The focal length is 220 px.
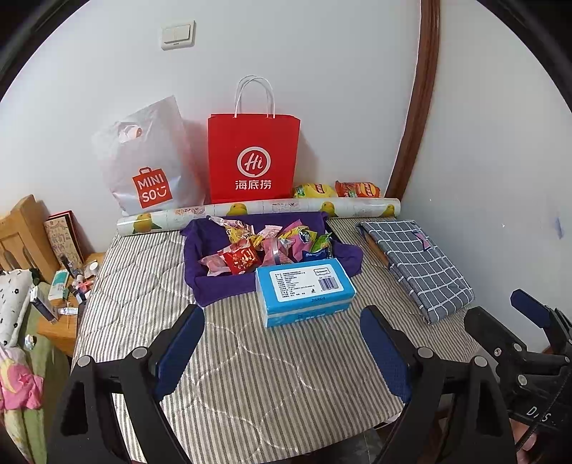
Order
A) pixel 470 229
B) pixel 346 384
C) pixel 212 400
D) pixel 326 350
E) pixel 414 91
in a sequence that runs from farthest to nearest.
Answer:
pixel 414 91
pixel 470 229
pixel 326 350
pixel 346 384
pixel 212 400

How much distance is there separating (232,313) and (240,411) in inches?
6.72

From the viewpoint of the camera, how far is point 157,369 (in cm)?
6.2

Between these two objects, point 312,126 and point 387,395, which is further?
point 312,126

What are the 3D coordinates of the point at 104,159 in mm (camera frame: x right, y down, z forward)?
(-426, -213, 367)

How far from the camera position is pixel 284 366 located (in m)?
0.30

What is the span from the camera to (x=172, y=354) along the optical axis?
73 millimetres

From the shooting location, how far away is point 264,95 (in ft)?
1.64

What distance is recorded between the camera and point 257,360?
0.30m

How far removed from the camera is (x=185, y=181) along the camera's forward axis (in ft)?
1.60

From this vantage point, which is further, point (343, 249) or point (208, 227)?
point (208, 227)

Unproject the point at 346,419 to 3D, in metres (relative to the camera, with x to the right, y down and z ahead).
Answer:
(0.091, 0.244, 0.232)

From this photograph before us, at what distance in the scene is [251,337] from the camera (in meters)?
0.33

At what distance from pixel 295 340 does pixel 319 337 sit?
0.134 feet

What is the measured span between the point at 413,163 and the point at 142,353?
0.93 metres

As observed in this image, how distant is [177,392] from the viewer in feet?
0.78

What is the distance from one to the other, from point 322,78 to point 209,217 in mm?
516
